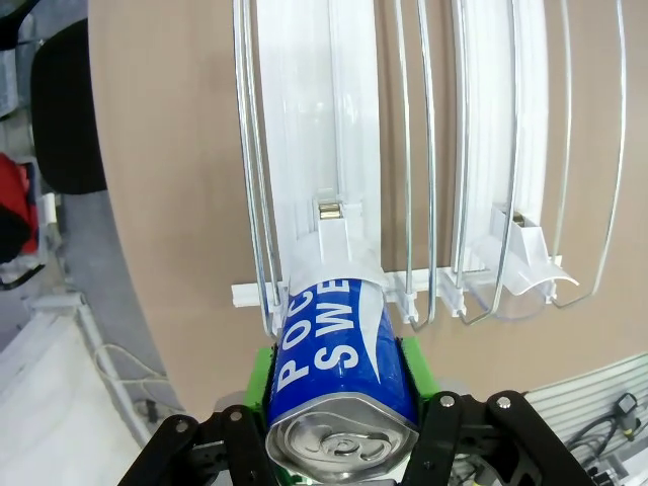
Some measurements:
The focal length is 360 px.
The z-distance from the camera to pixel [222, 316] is 0.254 m.
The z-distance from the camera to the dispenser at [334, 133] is 0.200 m.
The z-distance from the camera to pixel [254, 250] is 0.232 m.
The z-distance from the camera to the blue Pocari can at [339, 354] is 0.114 m.
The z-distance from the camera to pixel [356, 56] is 0.182 m.
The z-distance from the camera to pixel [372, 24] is 0.174 m.
